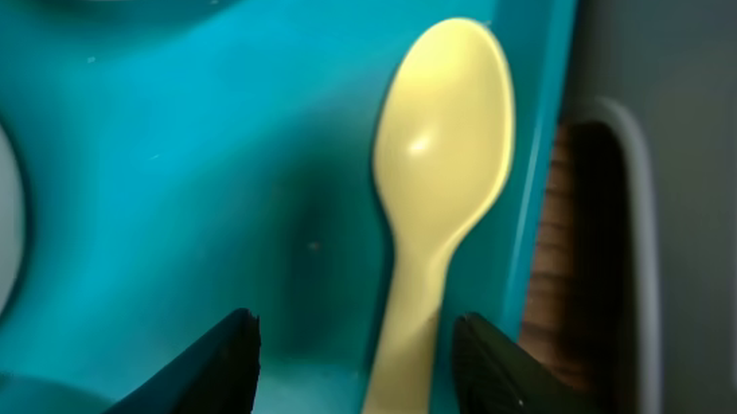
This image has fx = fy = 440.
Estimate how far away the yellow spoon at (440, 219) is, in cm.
11.1
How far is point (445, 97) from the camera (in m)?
0.109
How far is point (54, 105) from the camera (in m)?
0.117
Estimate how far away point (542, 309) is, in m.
0.117
